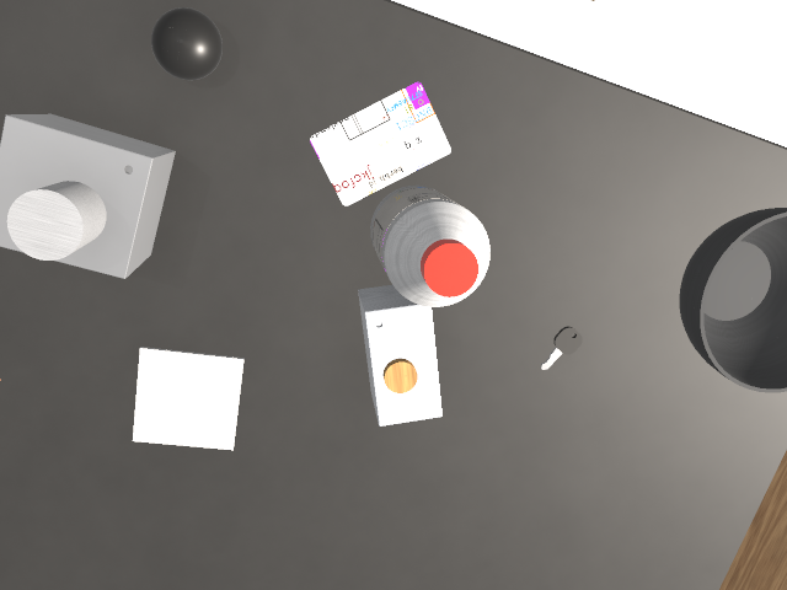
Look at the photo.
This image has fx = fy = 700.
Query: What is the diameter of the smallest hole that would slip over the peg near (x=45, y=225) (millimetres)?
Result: about 37 mm
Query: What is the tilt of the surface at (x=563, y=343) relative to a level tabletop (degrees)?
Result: about 1°
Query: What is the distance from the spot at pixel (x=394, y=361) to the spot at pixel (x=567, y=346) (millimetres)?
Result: about 155 mm
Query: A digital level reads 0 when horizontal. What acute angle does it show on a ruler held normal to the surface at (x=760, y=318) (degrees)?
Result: about 49°
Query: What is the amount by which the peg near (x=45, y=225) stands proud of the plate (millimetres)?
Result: about 44 mm
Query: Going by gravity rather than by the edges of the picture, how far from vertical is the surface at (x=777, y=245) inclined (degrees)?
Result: about 47°
